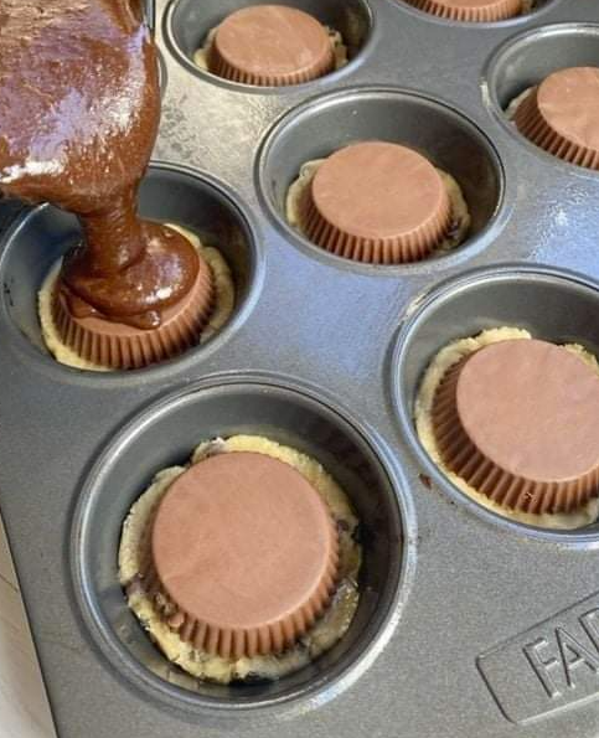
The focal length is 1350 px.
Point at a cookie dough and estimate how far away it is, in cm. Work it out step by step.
Pixel: (256, 664)
Endpoints: (124, 589), (360, 552)
Apparent size = √((360 - 124)² + (589 - 552)²) = 239 px
Actual size ≈ 5.1 cm
Distance from the camera = focal length · actual size / apparent size = 1350 · 5.1 / 239 = 28.8 cm
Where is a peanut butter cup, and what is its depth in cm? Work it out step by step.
Pixel: (243, 556)
Endpoints: (241, 452), (246, 655)
Apparent size = √((246 - 241)² + (655 - 452)²) = 203 px
Actual size ≈ 4.3 cm
Distance from the camera = focal length · actual size / apparent size = 1350 · 4.3 / 203 = 28.6 cm
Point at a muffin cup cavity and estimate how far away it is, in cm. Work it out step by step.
Pixel: (174, 449)
Endpoints: (75, 571), (399, 499)
Apparent size = √((399 - 75)² + (571 - 499)²) = 332 px
Actual size ≈ 7.2 cm
Distance from the camera = focal length · actual size / apparent size = 1350 · 7.2 / 332 = 29.3 cm
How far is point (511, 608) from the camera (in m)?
0.274
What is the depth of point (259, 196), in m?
0.335
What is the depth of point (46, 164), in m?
0.255
